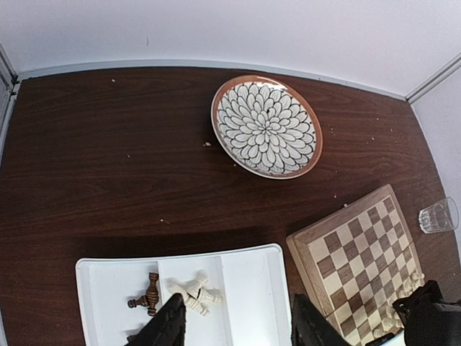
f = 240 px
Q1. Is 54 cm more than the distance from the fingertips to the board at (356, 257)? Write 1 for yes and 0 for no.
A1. 1

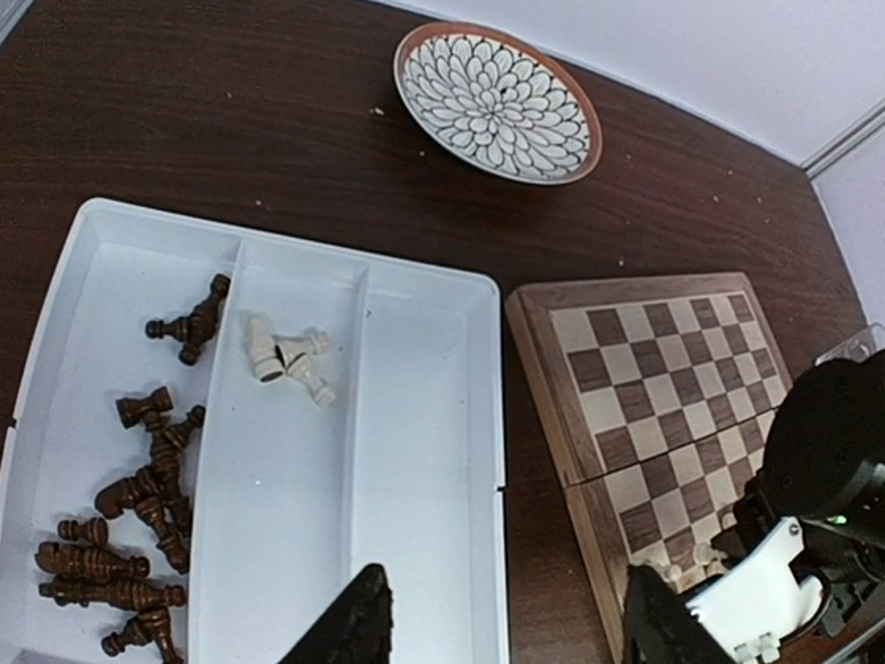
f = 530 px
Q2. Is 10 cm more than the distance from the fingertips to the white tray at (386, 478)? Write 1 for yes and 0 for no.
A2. 0

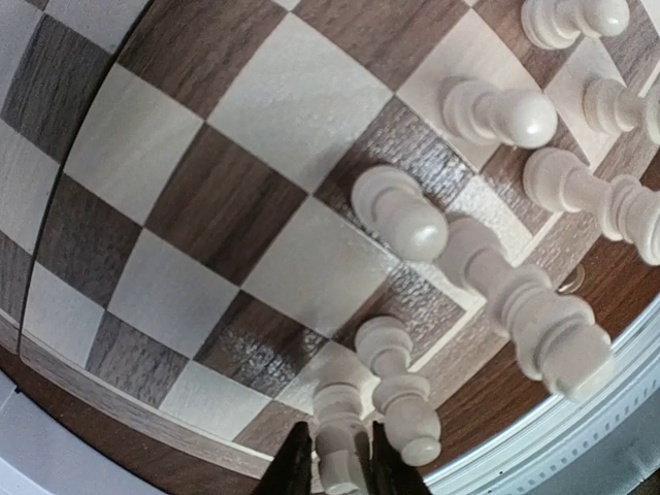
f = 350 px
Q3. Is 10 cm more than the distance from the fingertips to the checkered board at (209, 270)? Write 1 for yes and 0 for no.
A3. 1

